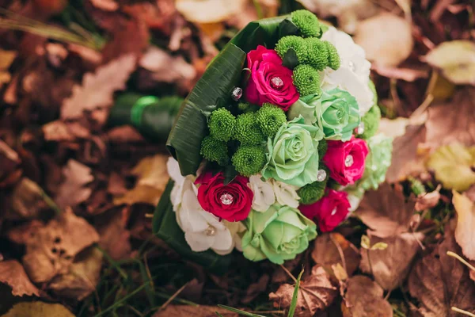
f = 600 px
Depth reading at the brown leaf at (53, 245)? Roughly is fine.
Its depth is about 24 in.

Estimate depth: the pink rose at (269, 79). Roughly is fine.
Around 19 in.

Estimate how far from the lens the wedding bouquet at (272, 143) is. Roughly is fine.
Estimated at 19 in.

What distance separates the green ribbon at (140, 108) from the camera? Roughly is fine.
Somewhere near 26 in.

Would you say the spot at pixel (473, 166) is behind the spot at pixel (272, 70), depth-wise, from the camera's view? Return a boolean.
True

